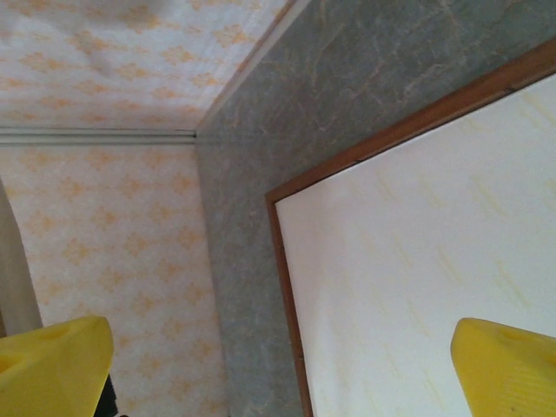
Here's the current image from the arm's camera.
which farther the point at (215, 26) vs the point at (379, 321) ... point at (215, 26)
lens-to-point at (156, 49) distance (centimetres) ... 51
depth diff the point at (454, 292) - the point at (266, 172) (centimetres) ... -26
